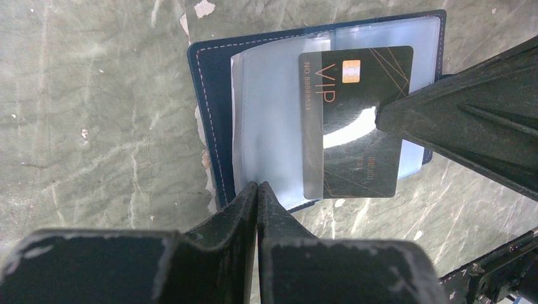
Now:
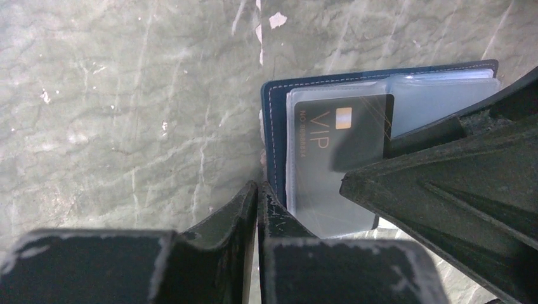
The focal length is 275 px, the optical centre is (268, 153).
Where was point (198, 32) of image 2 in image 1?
[110, 25]
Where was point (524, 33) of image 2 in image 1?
[466, 15]
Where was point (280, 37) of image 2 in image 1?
[210, 27]
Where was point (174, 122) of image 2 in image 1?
[95, 128]
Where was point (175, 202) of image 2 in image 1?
[109, 214]
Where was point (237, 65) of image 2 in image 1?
[163, 61]
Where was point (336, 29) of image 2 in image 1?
[272, 16]
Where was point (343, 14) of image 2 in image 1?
[279, 0]
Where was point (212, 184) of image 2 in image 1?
[150, 192]
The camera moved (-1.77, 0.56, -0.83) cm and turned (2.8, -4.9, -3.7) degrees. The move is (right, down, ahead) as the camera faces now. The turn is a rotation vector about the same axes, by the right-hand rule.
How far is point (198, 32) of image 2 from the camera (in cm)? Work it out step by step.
Match in image 1: (110, 25)
Lens distortion: small
Corrected for the turn = (110, 25) rotated by (-2.8, 4.9, 3.7) degrees = (150, 37)
Shift in x = 150 − 198 = -48 px
Pixels from centre = 150 − 268 = -118 px
Depth = (focal length × move right − pixels from centre × move ahead) / shift = (275 × (-1.77) − (-118) × (-0.83)) / (-48) = (-486.75 − 97.94) / (-48) = -584.69 / (-48) = 12.2 cm
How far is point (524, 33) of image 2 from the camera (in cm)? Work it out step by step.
Match in image 1: (466, 15)
Lens distortion: small
Corrected for the turn = (466, 15) rotated by (-2.8, 4.9, 3.7) degrees = (508, 37)
Shift in x = 508 − 524 = -16 px
Pixels from centre = 508 − 268 = 240 px
Depth = (focal length × move right − pixels from centre × move ahead) / shift = (275 × (-1.77) − 240 × (-0.83)) / (-16) = (-486.75 − (-199.2)) / (-16) = -287.55 / (-16) = 18.0 cm
